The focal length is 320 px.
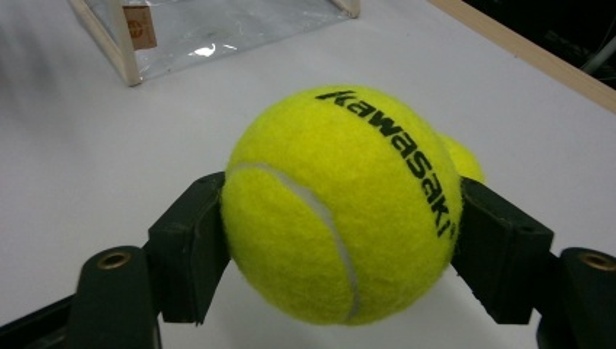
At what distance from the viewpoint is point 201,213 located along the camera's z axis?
0.240 feet

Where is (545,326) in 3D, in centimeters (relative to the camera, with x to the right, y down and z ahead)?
(5.0, 3.2, 6.5)

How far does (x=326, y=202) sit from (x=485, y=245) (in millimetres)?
42

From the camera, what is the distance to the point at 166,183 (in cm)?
20.4

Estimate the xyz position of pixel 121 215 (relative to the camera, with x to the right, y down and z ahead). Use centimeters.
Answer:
(-11.1, 2.5, 18.8)

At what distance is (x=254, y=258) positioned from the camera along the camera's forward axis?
0.243 feet

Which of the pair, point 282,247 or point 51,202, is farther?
point 51,202

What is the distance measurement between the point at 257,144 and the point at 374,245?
0.113 ft

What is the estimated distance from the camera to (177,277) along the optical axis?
0.067 m

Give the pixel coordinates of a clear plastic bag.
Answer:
(204, 22)

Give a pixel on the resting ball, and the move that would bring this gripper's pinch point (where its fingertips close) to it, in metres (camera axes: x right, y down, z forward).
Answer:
(464, 156), offset (0.070, -0.015, 0.046)

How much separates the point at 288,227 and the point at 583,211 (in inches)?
10.39

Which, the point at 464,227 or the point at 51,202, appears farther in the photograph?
the point at 51,202

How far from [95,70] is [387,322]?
0.286 m

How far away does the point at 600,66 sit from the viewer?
4.055ft

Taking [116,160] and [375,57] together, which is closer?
[116,160]

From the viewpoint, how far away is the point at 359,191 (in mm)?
65

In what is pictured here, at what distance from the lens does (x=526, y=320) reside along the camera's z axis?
0.072m

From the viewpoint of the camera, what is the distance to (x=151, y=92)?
0.821 feet
